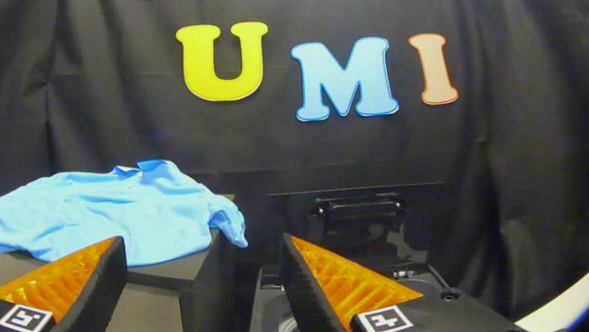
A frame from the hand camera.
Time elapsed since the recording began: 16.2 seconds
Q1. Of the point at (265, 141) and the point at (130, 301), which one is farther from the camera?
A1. I think the point at (265, 141).

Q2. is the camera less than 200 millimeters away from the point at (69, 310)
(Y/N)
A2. Y

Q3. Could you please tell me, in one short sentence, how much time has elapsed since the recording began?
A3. 16.2 seconds have elapsed since the recording began.

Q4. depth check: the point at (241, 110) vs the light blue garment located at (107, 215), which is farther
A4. The point at (241, 110) is further.

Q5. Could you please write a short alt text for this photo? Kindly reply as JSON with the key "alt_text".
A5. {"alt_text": "View from a gripper with two orange fingers, facing a blue shirt on a dark surface and colourful letters on a black curtain."}

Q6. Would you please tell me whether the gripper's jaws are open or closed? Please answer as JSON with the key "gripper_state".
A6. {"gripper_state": "open"}

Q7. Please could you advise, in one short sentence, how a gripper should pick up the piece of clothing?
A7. Gently pinch a loose fold of the fabric and lift it slowly so it doesn't snag or slip.

